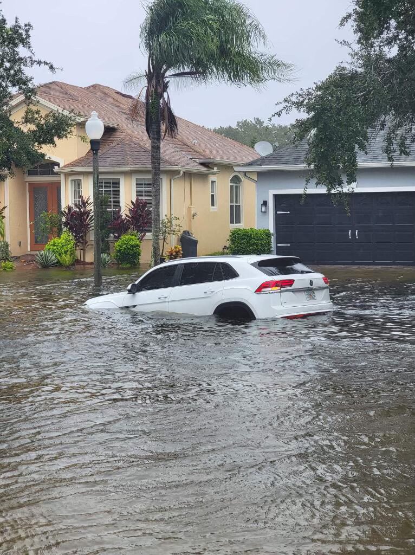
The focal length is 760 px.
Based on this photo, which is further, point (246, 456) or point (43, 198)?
point (43, 198)

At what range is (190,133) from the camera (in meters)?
37.1

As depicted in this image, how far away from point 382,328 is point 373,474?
7.33 m

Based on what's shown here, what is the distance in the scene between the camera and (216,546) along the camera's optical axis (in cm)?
437

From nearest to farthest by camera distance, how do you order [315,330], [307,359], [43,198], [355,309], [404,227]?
[307,359], [315,330], [355,309], [404,227], [43,198]

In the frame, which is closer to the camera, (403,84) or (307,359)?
(307,359)

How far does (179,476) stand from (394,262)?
2141 cm

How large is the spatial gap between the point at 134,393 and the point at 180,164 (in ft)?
71.6

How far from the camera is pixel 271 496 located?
512 cm

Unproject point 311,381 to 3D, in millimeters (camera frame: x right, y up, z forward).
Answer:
(1192, -1192, 8672)

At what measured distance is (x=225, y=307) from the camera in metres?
12.6

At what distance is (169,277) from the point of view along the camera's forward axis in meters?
13.5

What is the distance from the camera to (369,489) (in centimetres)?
524

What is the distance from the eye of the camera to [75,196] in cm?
2898

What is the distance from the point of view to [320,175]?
16969mm

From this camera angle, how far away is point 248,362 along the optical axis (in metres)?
9.86

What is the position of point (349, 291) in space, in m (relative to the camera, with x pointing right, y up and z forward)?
(3.40, -0.34, 18.20)

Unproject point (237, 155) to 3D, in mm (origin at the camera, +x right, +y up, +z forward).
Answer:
(1495, 6075, 37719)

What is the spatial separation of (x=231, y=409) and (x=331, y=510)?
8.81 ft

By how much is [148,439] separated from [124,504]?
4.90ft

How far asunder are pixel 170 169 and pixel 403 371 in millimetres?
20302

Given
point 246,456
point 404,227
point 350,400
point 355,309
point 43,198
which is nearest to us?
point 246,456
